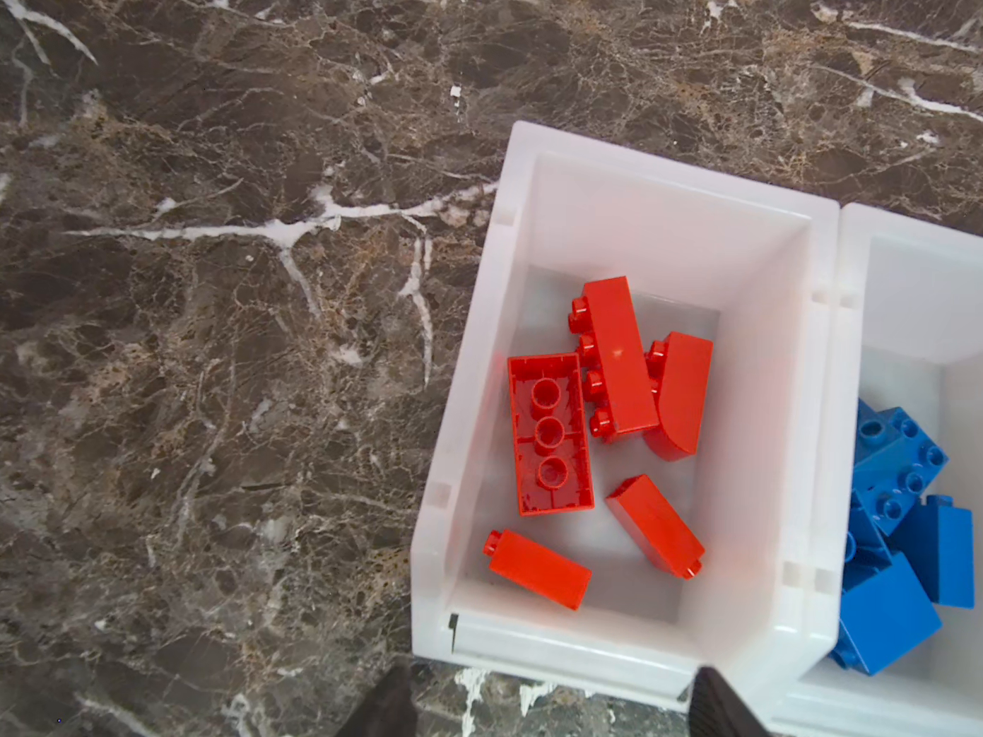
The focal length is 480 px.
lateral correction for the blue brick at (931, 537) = right
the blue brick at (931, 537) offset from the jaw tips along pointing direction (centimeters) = 9.7
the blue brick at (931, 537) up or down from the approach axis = down
